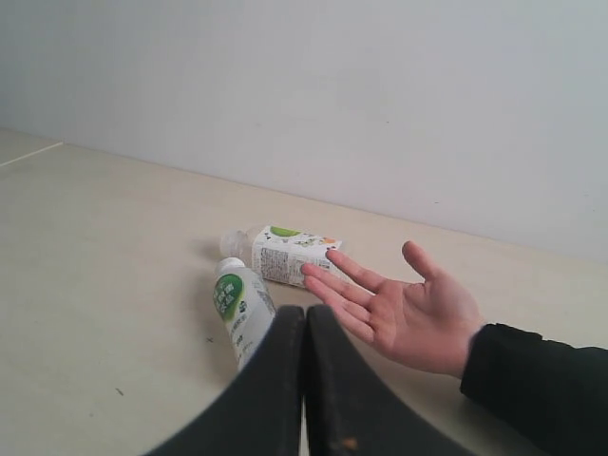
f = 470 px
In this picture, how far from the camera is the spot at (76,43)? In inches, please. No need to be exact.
38 in
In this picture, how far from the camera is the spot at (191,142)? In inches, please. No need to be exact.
38 in
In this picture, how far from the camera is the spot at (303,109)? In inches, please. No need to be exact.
32 in
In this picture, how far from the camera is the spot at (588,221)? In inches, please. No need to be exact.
27 in
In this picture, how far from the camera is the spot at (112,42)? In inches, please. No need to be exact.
36 in
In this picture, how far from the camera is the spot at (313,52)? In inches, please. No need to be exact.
30 in
